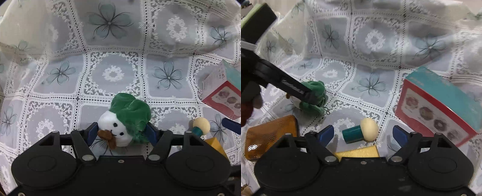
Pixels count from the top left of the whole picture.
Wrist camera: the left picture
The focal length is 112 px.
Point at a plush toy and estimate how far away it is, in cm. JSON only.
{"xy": [120, 120], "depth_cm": 12.4}
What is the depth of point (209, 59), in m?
0.197
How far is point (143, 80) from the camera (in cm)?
22.5
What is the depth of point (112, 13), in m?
0.139
